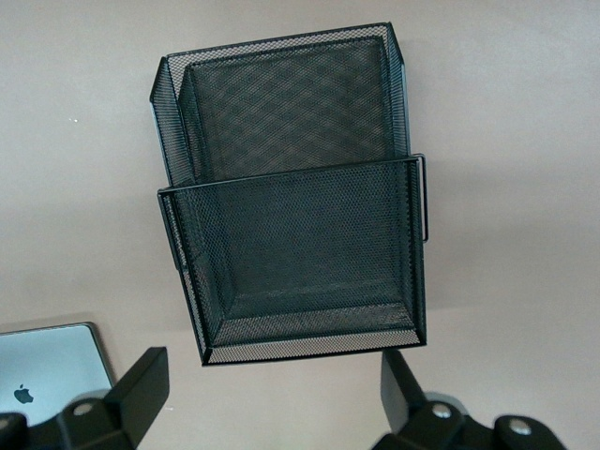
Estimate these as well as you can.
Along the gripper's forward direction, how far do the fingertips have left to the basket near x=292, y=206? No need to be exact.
The along-axis distance from the fingertips to the basket near x=292, y=206 works out to 34 centimetres.
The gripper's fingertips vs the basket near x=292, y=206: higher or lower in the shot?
In the shot, the gripper's fingertips appear lower than the basket near x=292, y=206.
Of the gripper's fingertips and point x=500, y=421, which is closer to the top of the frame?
The gripper's fingertips are closer to the top edge than point x=500, y=421.
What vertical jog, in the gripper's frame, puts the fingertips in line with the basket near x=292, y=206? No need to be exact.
In gripper coordinates, the vertical correction needed to align with the basket near x=292, y=206 is 5 centimetres up.
